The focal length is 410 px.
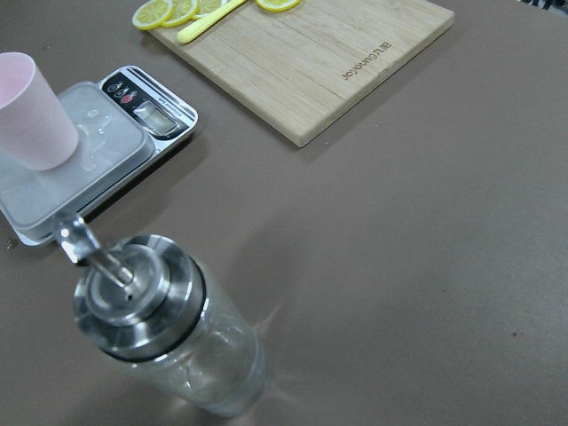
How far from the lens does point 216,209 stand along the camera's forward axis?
384 millimetres

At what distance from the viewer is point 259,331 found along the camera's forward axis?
12.53 inches

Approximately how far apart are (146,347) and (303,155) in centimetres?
27.2

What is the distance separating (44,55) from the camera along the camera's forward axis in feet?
1.820

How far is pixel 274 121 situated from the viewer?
41.4 centimetres

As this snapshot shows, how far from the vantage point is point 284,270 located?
1.121ft

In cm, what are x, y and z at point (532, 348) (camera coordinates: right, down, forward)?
(17.1, 9.5, 28.4)

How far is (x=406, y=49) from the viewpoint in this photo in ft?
1.419

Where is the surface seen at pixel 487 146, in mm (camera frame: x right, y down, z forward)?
(185, -59, 375)

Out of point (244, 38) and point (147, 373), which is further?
point (244, 38)

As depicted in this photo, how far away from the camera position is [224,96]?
46.1 centimetres

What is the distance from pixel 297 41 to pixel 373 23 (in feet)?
0.285

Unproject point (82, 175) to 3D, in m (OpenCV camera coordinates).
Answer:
(-0.187, -0.034, 0.379)

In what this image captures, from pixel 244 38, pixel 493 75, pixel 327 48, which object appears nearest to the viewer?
pixel 493 75

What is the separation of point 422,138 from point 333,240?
5.37 inches

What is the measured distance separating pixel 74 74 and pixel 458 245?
494 millimetres

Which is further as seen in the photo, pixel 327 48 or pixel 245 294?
pixel 327 48

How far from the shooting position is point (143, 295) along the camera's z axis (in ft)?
0.523

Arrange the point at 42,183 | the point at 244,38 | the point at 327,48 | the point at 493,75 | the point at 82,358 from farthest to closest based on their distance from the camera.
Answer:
1. the point at 244,38
2. the point at 327,48
3. the point at 493,75
4. the point at 42,183
5. the point at 82,358

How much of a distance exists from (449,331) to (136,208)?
296 millimetres

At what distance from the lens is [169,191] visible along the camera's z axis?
0.403m

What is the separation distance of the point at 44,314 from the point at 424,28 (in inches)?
18.44

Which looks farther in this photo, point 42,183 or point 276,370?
point 42,183
